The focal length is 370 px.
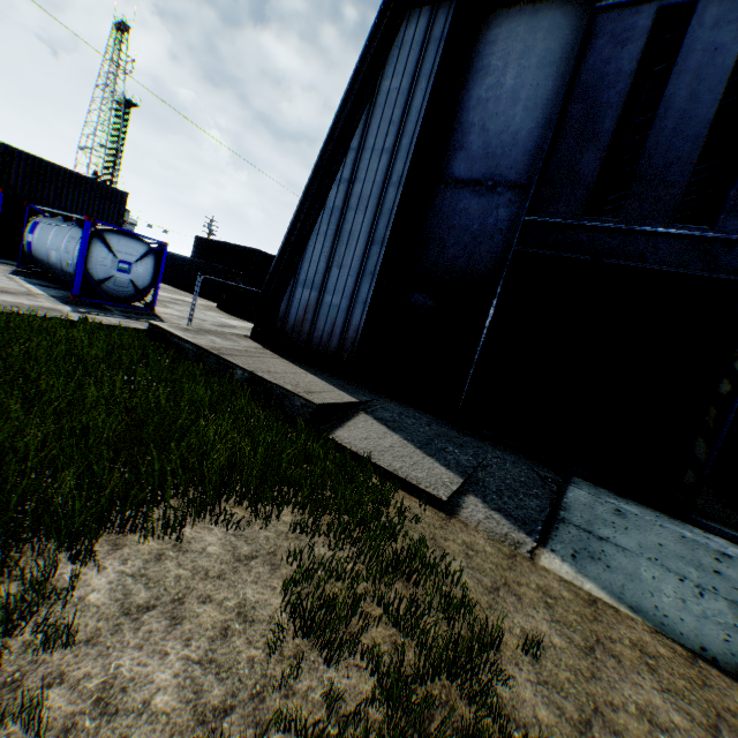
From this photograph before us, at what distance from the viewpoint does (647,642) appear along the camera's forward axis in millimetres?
4160

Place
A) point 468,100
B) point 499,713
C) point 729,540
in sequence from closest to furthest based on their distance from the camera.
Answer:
1. point 499,713
2. point 729,540
3. point 468,100

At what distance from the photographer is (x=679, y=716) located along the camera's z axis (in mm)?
3295

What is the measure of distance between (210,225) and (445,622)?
193 ft

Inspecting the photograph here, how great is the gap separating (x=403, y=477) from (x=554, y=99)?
9.49 meters

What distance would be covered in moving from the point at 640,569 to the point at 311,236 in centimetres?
1152

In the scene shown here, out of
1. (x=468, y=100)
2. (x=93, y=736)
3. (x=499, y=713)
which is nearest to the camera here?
(x=93, y=736)

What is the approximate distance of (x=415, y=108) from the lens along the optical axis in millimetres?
10281

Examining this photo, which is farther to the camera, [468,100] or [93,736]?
[468,100]

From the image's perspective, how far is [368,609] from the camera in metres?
3.47

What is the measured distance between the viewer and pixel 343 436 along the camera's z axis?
23.8ft

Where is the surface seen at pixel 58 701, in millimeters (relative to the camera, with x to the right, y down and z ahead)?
(-1795, 1921, 2131)

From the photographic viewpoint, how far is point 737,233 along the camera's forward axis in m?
6.55

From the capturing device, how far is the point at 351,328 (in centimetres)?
1118

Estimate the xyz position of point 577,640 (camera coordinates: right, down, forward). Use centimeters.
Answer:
(218, 285, 387)

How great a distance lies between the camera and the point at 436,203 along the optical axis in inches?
408

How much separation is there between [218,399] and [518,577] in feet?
18.0

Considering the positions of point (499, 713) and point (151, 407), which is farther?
point (151, 407)

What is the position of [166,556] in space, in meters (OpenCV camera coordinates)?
(-1.86, 1.72, 3.39)

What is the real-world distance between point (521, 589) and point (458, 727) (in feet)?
7.13

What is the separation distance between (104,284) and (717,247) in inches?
723

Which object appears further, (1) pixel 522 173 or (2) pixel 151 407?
(1) pixel 522 173

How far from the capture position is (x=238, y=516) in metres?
4.27
